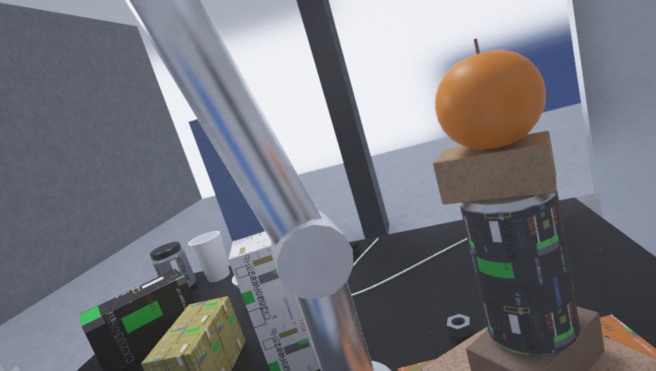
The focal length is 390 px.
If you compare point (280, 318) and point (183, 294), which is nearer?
point (280, 318)

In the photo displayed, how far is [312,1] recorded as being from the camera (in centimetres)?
206.5

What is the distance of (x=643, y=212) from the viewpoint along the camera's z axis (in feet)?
4.516

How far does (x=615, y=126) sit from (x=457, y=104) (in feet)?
4.572

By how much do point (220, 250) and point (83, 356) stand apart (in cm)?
173.9

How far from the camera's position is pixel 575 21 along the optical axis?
1256 millimetres

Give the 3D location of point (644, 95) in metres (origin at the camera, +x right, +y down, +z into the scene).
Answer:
(1.032, -0.294, 1.278)

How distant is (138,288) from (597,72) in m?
1.463

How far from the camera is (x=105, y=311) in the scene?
60.7 cm

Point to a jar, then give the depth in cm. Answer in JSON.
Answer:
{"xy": [172, 260], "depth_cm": 82.9}

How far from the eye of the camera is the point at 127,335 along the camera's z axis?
2.011ft

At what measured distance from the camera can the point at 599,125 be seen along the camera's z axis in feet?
4.351

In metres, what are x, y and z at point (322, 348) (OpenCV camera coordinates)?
(-0.005, 0.148, 0.354)

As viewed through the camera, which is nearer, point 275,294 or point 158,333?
point 275,294

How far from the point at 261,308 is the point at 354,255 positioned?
0.348 metres

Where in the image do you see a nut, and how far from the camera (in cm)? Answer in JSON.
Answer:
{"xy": [459, 326], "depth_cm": 46.3}

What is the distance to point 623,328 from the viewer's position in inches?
14.72

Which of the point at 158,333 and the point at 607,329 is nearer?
the point at 607,329

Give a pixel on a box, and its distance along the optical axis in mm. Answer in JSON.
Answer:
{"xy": [497, 171], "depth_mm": 266}

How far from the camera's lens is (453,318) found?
0.480 meters
